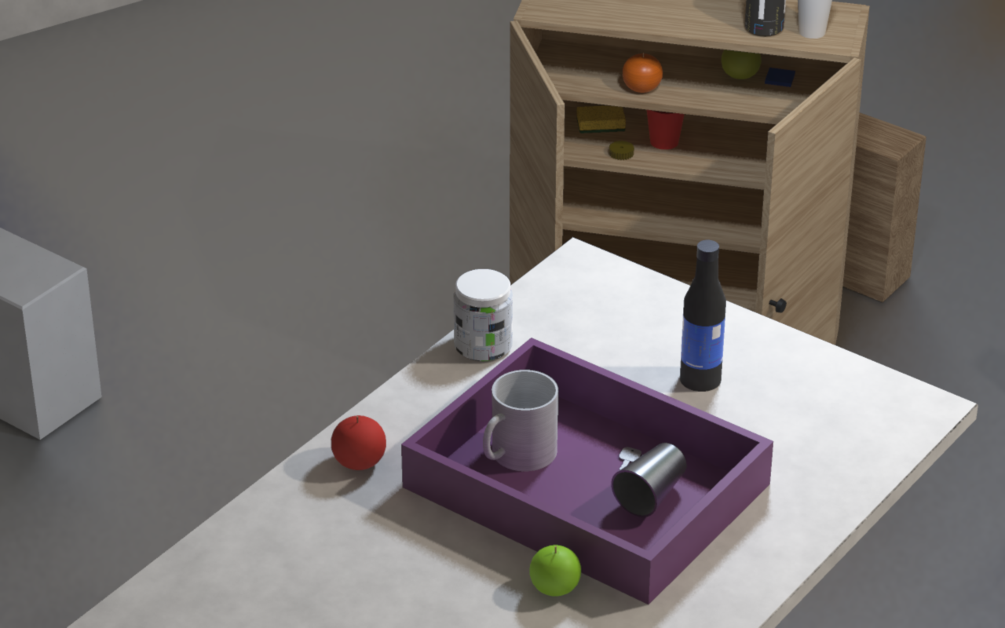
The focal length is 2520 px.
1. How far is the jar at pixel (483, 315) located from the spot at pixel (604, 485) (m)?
0.34 m
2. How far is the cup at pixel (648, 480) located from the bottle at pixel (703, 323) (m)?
0.30 m
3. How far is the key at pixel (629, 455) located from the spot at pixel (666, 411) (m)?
0.08 m
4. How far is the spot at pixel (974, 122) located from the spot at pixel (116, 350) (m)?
2.10 m
